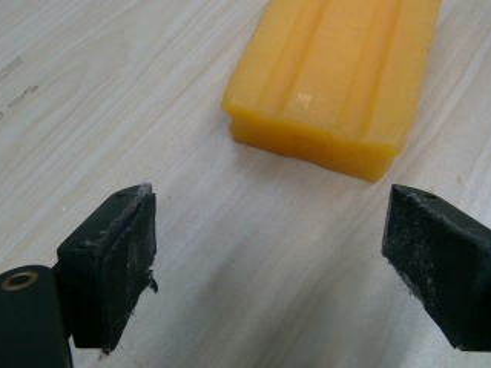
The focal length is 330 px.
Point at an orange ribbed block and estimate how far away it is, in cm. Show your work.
Pixel: (321, 98)
Edge pixels: (249, 44), (418, 94)
Apparent span = sqrt((418 - 249)^2 + (94 - 44)^2) = 176 px
Actual span: about 6.8 cm
Depth = focal length * actual span / apparent span = 330 * 6.8 / 176 = 12.8 cm
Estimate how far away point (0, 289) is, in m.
0.061
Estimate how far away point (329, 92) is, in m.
0.125
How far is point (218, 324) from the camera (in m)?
0.127
